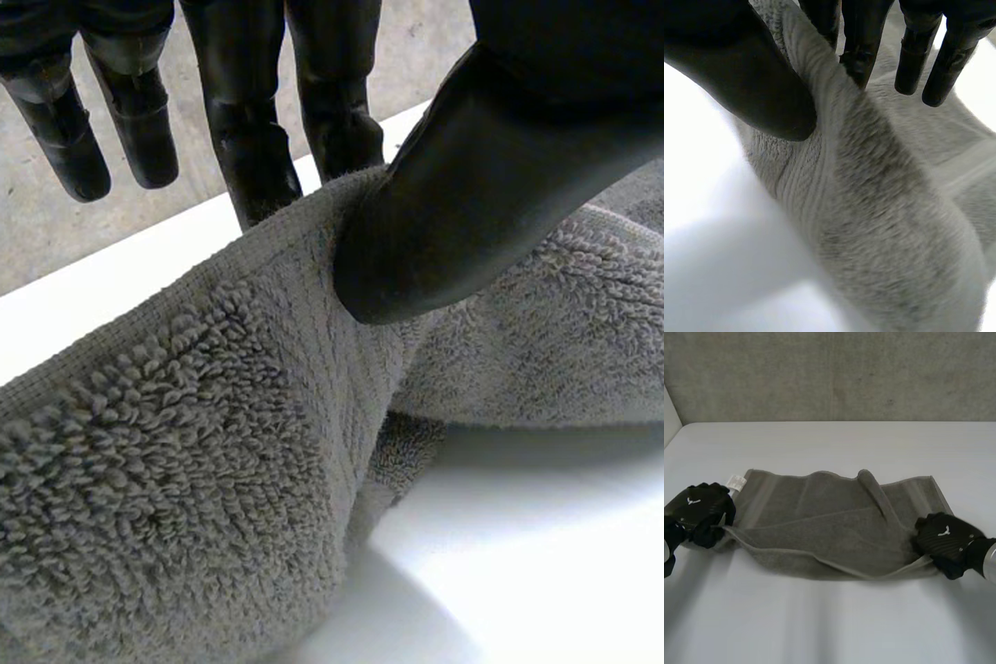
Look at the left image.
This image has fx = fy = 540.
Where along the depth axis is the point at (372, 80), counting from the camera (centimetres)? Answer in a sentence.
It's about 82.0 cm away.
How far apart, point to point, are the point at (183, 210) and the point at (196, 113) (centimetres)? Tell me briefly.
Approximately 12.2 cm.
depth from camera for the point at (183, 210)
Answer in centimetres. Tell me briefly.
Looks like 70.4 cm.
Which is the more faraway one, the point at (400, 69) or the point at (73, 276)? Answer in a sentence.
The point at (400, 69), it's more distant.
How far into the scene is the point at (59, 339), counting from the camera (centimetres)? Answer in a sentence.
I'd say 49.1 cm.
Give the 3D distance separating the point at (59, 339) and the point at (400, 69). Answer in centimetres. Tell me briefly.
~64.9 cm
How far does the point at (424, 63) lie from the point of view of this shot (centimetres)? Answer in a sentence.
The point at (424, 63) sits about 86.5 cm away.
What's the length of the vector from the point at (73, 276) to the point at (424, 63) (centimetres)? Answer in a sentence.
My estimate is 62.6 cm.
